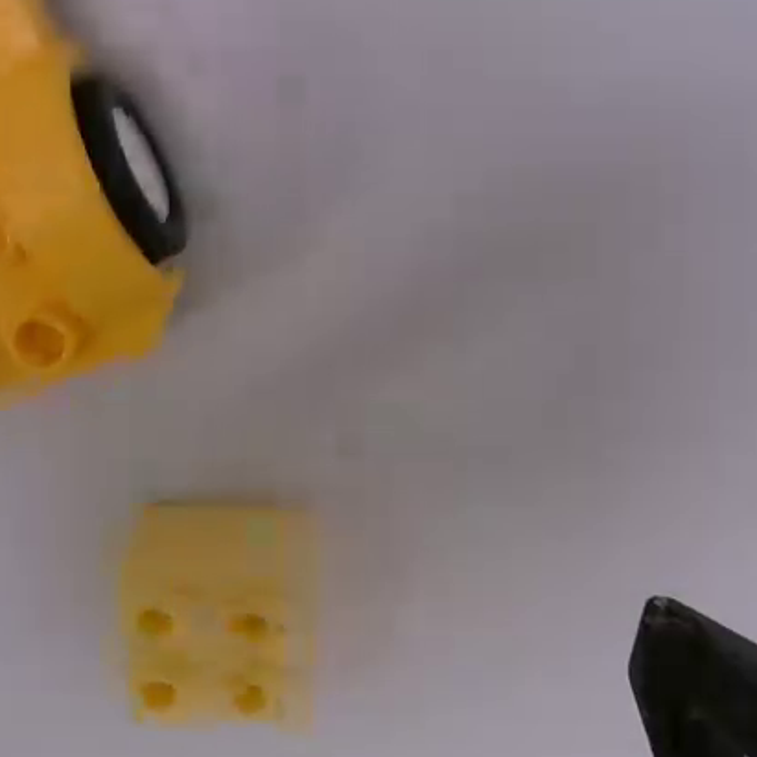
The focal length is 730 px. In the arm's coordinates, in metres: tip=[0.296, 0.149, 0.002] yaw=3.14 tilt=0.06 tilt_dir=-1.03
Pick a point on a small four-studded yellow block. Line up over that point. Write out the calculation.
Small four-studded yellow block: at (221, 619)
Where the gripper would land: (290, 493)
Offset right in the picture ≈ -0.011 m
Offset up in the picture ≈ -0.012 m
Picture right, in the arm's axes = (cos(yaw), sin(yaw)) = (cos(3.14), sin(3.14)) = (-1.000, 0.002)
Picture up, in the arm's axes = (-sin(yaw), cos(yaw)) = (-0.002, -1.000)
Move = offset right * picture right + offset up * picture up = -0.011 * (-1.000, 0.002) + (-0.012) * (-0.002, -1.000) = (0.011, 0.012) m
New position = tip + move = (0.296, 0.149) + (0.011, 0.012) = (0.307, 0.161) m
Length of the move = sqrt(0.011^2 + 0.012^2) = 0.016 m
Lined up before the move (within 0.02 m)? 0.016 < 0.02, so yes
